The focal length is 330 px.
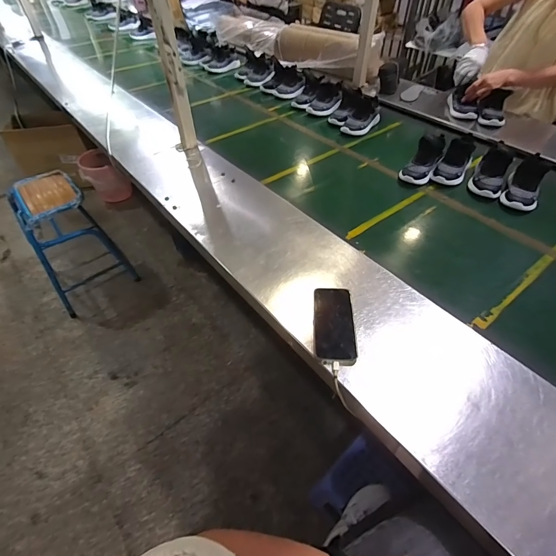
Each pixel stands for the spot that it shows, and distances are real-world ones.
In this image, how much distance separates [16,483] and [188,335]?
705 mm

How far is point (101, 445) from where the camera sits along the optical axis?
1.125m

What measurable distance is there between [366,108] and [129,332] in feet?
4.134

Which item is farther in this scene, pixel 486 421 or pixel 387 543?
pixel 486 421

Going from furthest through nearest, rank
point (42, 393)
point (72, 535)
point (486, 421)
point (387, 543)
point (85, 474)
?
point (42, 393) → point (85, 474) → point (72, 535) → point (486, 421) → point (387, 543)

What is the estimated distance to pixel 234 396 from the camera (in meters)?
1.224

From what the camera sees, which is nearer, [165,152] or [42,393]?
[165,152]

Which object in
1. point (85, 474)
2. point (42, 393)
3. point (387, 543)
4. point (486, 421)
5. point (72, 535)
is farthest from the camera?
point (42, 393)

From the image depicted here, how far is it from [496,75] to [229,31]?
125.5 centimetres

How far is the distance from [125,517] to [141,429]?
24.9cm

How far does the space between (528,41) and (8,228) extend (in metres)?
2.393

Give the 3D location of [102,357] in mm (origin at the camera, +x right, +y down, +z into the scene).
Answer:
(-704, 320, 1332)

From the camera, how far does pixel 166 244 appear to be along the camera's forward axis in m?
1.784

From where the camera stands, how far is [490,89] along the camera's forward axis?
1.094 m

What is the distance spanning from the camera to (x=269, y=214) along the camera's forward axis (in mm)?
850

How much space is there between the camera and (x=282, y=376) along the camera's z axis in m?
1.248

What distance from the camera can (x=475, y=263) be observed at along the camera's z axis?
2.424 feet

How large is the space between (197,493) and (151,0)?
4.419 ft

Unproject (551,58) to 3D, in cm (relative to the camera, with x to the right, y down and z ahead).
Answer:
(89.2, -71.8, 108.3)

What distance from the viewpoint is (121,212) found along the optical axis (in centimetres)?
184.3

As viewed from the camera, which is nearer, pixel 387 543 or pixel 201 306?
pixel 387 543

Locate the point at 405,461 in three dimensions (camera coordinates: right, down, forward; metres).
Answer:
(0.190, 0.274, 0.496)

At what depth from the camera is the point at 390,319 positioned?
2.117 feet
